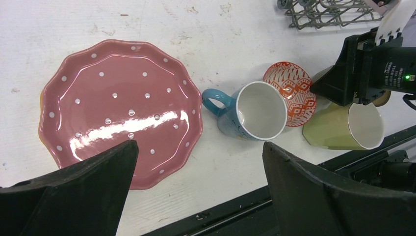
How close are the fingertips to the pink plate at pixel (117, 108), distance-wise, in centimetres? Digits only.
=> 17.5
